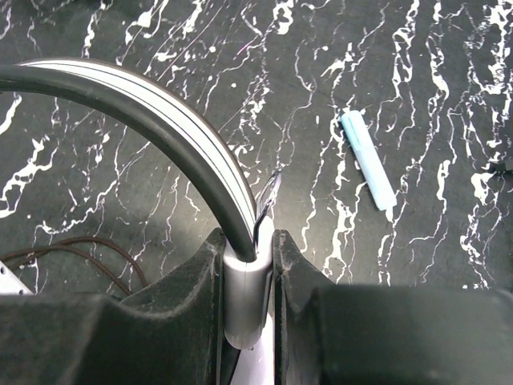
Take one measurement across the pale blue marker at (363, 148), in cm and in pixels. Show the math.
Real span ~ 11.7 cm
Edges: (348, 112), (389, 208)
Apparent span = sqrt((389 - 348)**2 + (208 - 112)**2) = 104 px
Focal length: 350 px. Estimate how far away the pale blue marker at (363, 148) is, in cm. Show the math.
Distance = focal length * real span / apparent span = 350 * 11.7 / 104 = 39.4 cm
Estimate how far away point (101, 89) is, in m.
0.102
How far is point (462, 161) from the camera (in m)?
0.430
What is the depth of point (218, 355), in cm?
11.8
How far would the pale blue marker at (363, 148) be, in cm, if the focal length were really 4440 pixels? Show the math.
Distance = focal length * real span / apparent span = 4440 * 11.7 / 104 = 499.5 cm
